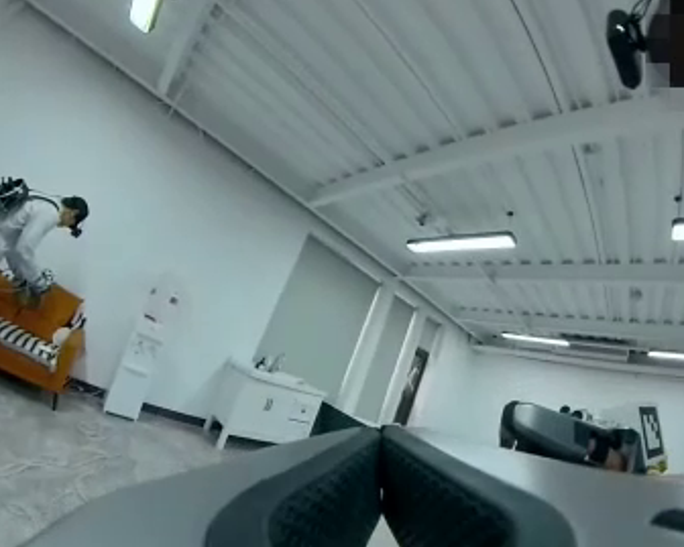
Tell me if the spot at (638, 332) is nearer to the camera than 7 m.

Yep.

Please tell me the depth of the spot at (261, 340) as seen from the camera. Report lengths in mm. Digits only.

3440

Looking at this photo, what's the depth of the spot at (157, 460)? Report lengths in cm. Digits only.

182

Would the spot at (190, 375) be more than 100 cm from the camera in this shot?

Yep.

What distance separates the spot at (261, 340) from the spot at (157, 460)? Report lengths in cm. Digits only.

175

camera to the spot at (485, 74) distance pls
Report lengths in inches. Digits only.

61

